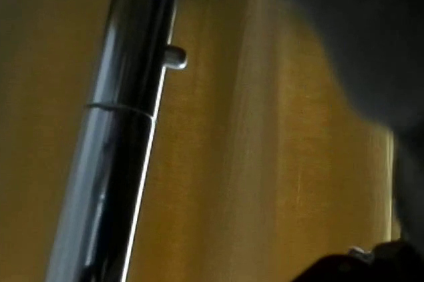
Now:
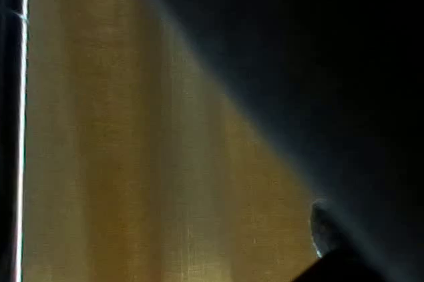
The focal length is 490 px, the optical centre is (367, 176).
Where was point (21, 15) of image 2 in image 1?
[151, 116]
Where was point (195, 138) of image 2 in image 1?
[246, 206]
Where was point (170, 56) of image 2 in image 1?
[235, 127]
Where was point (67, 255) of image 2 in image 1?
out of view
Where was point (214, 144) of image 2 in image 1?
[263, 214]
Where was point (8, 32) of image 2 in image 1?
[137, 132]
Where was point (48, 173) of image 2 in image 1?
hidden
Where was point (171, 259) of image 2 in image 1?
out of view
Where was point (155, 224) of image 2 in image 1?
out of view
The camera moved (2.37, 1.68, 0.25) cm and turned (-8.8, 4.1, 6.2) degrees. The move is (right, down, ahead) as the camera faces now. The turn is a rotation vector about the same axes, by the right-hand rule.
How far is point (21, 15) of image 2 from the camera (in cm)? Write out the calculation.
Same point in image 1: (151, 116)
Lens distortion: small
With the camera's turn undone = (151, 116) rotated by (8.8, -4.1, -6.2) degrees = (91, 62)
Shift in x = 91 - 21 = 70 px
Pixels from centre = 91 - 367 = -276 px
Depth = (focal length · move right - pixels from centre · move ahead) / shift = (490 · 2.37 - (-276) · 0.25) / 70 = (1161.3 - (-69)) / 70 = 1230.3 / 70 = 17.6 cm
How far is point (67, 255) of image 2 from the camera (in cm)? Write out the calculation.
Same point in image 1: out of view, so can't triangulate
Estimated depth ≈ 83.2 cm
